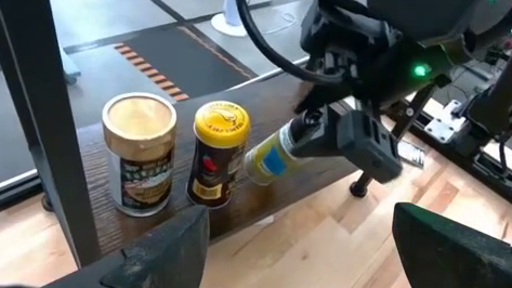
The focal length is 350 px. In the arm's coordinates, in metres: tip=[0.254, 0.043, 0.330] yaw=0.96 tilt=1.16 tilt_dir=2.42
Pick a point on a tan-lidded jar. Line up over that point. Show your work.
Tan-lidded jar: pixel (140, 153)
Going straight down, the gripper lands: below the image
Offset right in the image: about -0.083 m
Offset up in the image: about 0.145 m
Image right, in the arm's axes = (cos(yaw), sin(yaw)) = (cos(0.96), sin(0.96)) = (0.574, 0.819)
Image up, in the arm's axes = (-sin(yaw), cos(yaw)) = (-0.819, 0.574)
Move = offset right * image right + offset up * image up = -0.083 * (0.574, 0.819) + 0.145 * (-0.819, 0.574) = (-0.166, 0.015) m
New position = tip + move = (0.254, 0.043) + (-0.166, 0.015) = (0.088, 0.058) m
Length of the move = sqrt((-0.166)^2 + 0.015^2) = 0.167 m
Lined up before moving (within 0.02 m)? 0.167 >= 0.02, so no
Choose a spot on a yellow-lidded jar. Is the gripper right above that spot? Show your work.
Yellow-lidded jar: pixel (218, 153)
Going straight down, the gripper lands: below the image
Offset right in the image: about -0.019 m
Offset up in the image: about 0.165 m
Image right, in the arm's axes = (cos(yaw), sin(yaw)) = (cos(0.96), sin(0.96)) = (0.574, 0.819)
Image up, in the arm's axes = (-sin(yaw), cos(yaw)) = (-0.819, 0.574)
Move = offset right * image right + offset up * image up = -0.019 * (0.574, 0.819) + 0.165 * (-0.819, 0.574) = (-0.146, 0.079) m
New position = tip + move = (0.254, 0.043) + (-0.146, 0.079) = (0.108, 0.122) m
Length of the move = sqrt((-0.146)^2 + 0.079^2) = 0.166 m
Lined up (within 0.02 m)? 0.166 >= 0.02, so no
